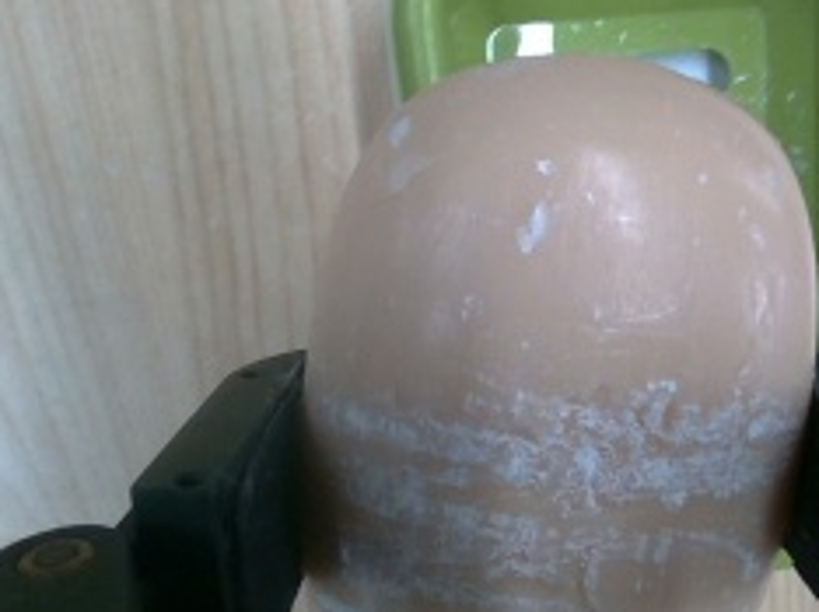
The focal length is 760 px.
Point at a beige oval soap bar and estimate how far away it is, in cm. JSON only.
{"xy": [565, 337], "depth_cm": 6.6}
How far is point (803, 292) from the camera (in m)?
0.073
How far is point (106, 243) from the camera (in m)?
0.152
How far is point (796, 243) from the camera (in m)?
0.072
